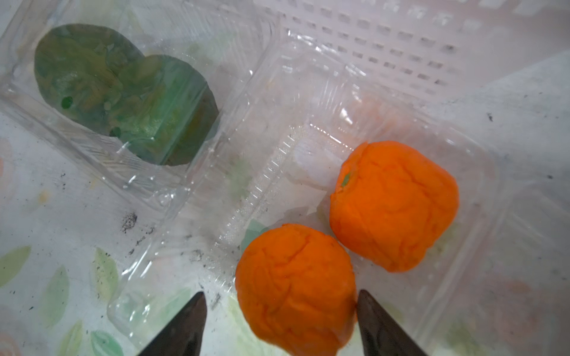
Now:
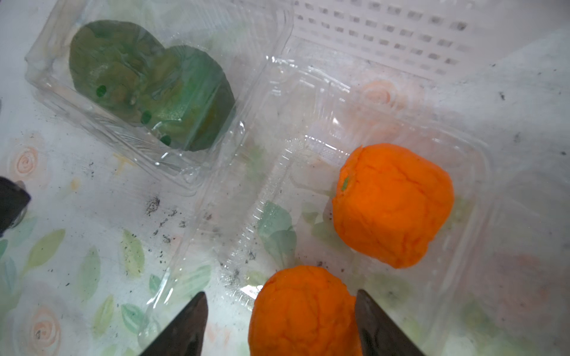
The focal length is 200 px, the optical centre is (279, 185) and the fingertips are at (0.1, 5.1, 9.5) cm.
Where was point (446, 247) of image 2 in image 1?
[439, 266]
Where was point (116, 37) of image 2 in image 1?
[89, 43]
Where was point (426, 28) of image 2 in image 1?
[416, 49]
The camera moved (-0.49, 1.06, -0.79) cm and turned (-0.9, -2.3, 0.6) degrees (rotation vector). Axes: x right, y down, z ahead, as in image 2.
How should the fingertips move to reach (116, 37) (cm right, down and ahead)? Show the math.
Match in image 1: (89, 43)
Lens distortion: small
With the camera's turn undone = (89, 43) rotated by (0.9, 2.3, -0.6) degrees = (100, 45)
Parallax in x = 100 - 116 = -16 px
Pixels from centre = 100 - 279 = -179 px
Depth = (focal length * move right - pixels from centre * move ahead) / parallax = (200 * (-0.49) - (-179) * (-0.79)) / (-16) = (-98 - 141.41) / (-16) = -239.41 / (-16) = 15.0 cm
Right of the camera: about -12.3 cm
Down from the camera: about -10.4 cm
From the fingertips = (right, down, depth) - fingertips = (-12.3, -10.4, 15.0) - (0.1, 5.1, 9.5) = (-12.4, -15.5, 5.5) cm
If I closed now, would that point be between the fingertips? no
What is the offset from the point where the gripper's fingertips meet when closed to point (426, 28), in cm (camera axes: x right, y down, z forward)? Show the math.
Match in image 1: (416, 49)
Lens distortion: small, but non-square pixels can throw off triangulation
Estimated depth: about 10.7 cm
Right of the camera: about 7.9 cm
Down from the camera: about -7.8 cm
From the fingertips = (right, down, depth) - fingertips = (7.9, -7.8, 10.7) - (0.1, 5.1, 9.5) = (7.8, -12.9, 1.2) cm
If I closed now, would that point be between the fingertips? no
